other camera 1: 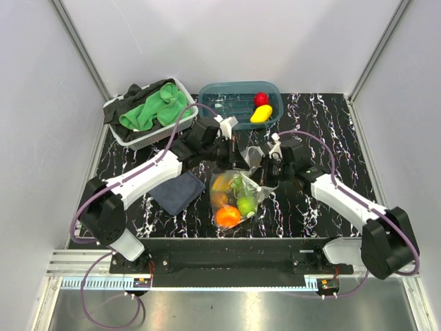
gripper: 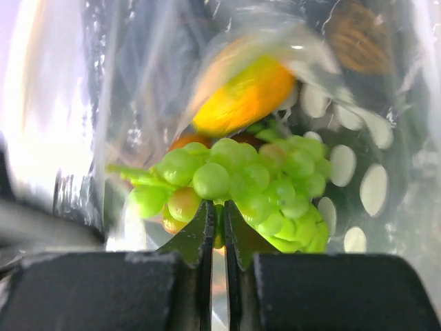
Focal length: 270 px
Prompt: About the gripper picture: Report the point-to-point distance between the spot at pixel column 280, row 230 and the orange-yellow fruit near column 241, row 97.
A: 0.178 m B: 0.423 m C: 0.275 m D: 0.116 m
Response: D

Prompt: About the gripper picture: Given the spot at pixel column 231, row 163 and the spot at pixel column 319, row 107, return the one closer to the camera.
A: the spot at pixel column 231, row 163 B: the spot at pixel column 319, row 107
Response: A

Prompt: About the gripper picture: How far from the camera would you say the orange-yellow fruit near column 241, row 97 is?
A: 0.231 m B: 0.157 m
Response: A

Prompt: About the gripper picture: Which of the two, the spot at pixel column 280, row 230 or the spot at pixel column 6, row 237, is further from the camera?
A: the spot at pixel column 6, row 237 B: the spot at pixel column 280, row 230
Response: B

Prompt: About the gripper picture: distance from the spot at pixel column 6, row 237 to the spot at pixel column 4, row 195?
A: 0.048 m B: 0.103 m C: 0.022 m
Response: C

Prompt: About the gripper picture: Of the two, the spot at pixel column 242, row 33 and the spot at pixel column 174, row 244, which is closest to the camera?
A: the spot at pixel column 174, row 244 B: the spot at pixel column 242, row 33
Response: A

